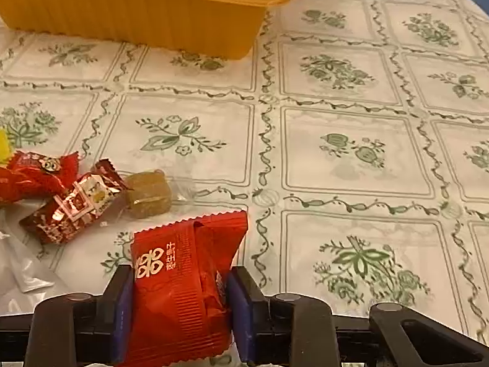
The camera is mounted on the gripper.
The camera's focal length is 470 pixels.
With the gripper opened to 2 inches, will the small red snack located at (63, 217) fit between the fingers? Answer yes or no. Yes.
